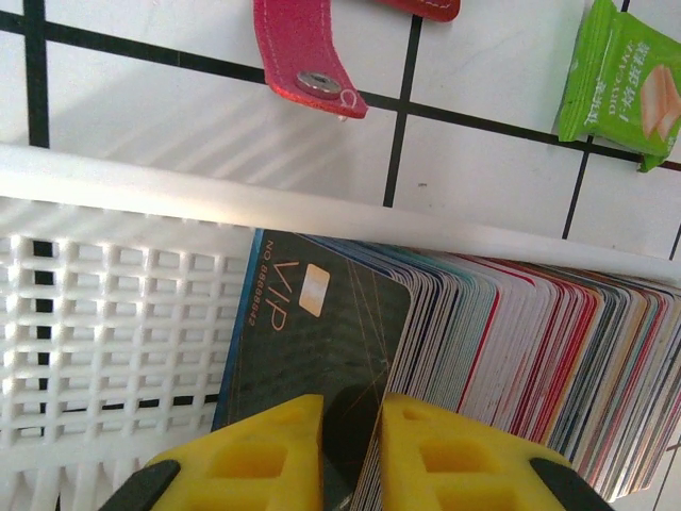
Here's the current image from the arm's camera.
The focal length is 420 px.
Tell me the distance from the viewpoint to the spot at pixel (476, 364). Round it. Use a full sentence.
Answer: The spot at pixel (476, 364) has a depth from the camera of 4 in.
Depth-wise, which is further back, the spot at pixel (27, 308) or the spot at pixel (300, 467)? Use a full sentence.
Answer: Of the spot at pixel (27, 308) and the spot at pixel (300, 467), the one sitting further away is the spot at pixel (27, 308).
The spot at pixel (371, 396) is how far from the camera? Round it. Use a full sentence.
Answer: The camera depth at the spot at pixel (371, 396) is 3 in.
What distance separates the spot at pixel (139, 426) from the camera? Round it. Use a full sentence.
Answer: The spot at pixel (139, 426) appears at a camera distance of 5 in.
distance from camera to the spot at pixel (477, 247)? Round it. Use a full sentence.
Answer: Relative to the camera, the spot at pixel (477, 247) sits at a depth of 4 in.
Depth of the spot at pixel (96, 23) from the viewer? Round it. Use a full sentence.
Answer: Along the camera's viewing axis, the spot at pixel (96, 23) is 4 in out.
